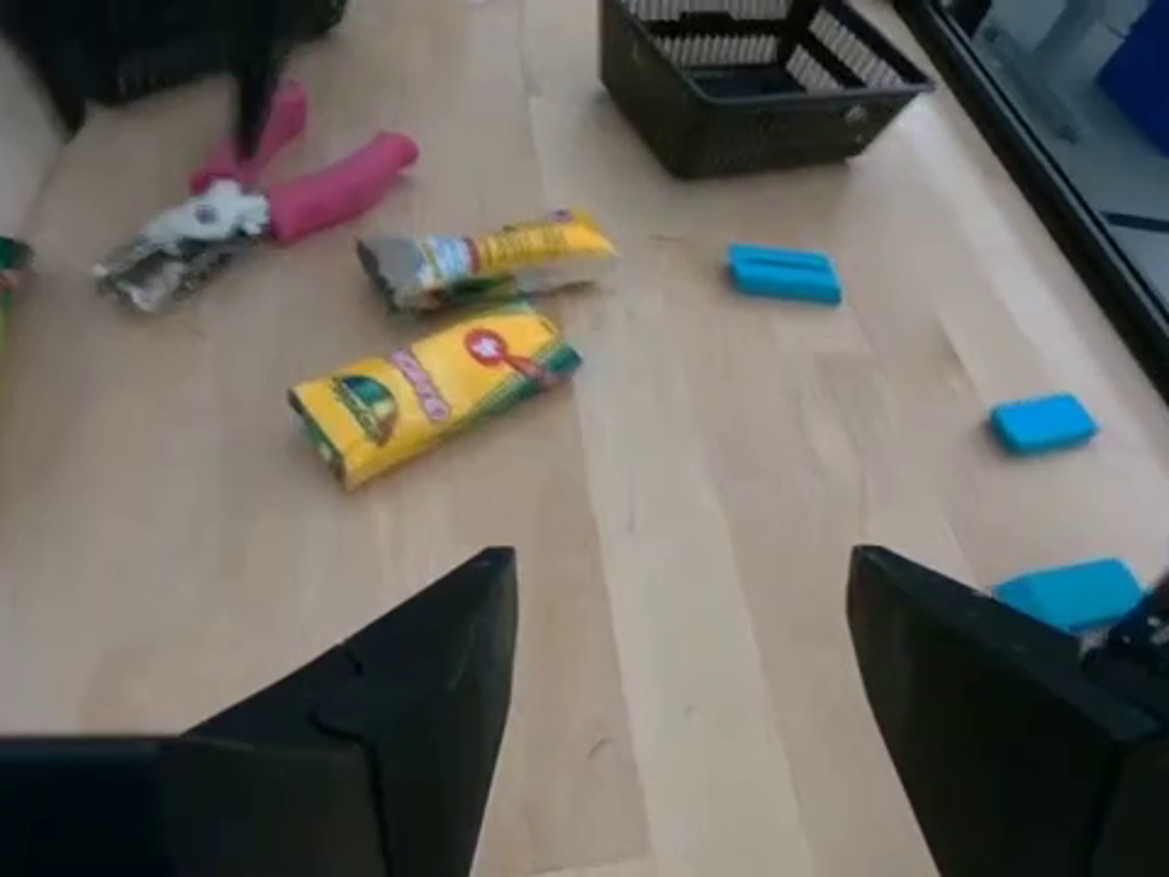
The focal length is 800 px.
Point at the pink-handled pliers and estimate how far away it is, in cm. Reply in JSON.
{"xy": [193, 239], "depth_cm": 27.4}
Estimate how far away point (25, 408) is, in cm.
23.6
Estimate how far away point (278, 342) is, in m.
0.274
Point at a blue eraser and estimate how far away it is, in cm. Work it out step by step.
Pixel: (778, 271)
Endpoints: (731, 268), (836, 279)
Size in pixels = √((836 - 731)² + (279 - 268)²) = 106 px
Actual size ≈ 4.9 cm
Distance from the camera = focal length · actual size / size in pixels = 800 · 4.9 / 106 = 37.0 cm
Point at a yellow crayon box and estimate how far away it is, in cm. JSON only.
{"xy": [383, 410], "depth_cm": 24.3}
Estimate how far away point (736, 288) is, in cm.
35.4
